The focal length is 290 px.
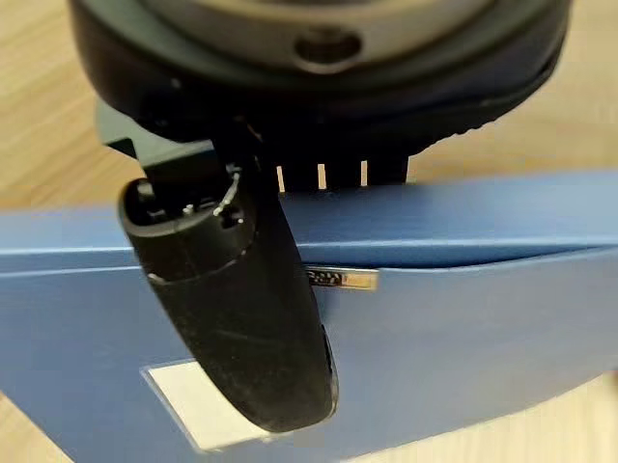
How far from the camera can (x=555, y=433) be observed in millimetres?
175

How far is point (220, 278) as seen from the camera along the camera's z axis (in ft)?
0.187

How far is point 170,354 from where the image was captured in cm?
10.8

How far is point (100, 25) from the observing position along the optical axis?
0.133 ft

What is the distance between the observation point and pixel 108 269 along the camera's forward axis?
0.087 meters

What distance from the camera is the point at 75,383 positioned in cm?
11.4

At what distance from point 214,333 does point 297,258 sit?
2.4 centimetres

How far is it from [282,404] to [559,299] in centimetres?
10.6

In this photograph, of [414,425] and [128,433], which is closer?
[128,433]

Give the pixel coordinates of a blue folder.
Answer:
(463,318)

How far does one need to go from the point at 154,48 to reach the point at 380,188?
7.1cm

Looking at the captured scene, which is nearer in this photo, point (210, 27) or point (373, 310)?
point (210, 27)

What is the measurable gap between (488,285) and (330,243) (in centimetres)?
5.9

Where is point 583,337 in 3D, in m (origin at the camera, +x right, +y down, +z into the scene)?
(0.122, 0.043, 0.130)

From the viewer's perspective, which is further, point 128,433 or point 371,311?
point 128,433

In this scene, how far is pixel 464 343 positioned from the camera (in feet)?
0.397

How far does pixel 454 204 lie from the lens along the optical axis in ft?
0.294

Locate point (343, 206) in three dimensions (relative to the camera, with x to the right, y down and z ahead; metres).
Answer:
(0.011, -0.010, 0.091)
